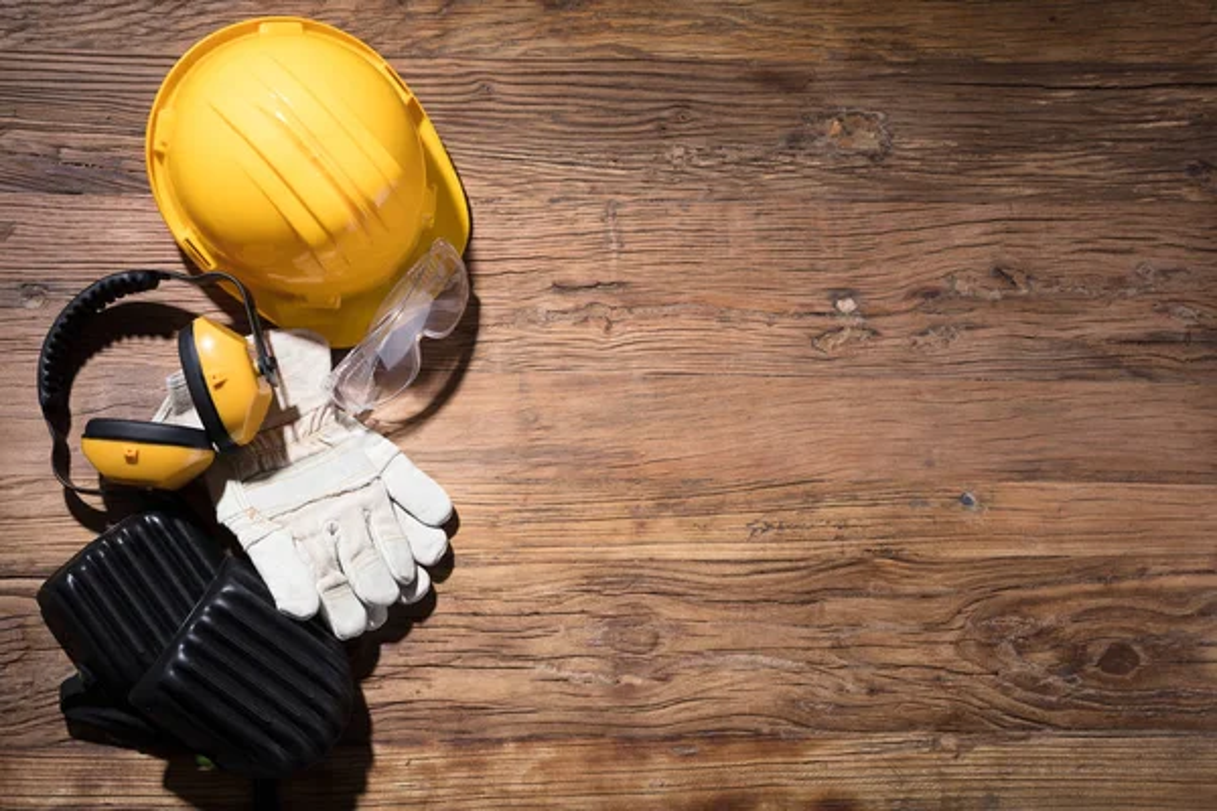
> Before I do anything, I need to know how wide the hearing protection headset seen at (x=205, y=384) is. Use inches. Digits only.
7.2
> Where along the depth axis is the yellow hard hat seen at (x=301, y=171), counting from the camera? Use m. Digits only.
1.180
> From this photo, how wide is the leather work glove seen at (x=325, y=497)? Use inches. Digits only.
5.8
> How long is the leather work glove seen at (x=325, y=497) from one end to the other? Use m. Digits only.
0.256
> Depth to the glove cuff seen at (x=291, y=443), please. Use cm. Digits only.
128.6
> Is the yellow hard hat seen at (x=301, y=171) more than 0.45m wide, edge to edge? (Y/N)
N.
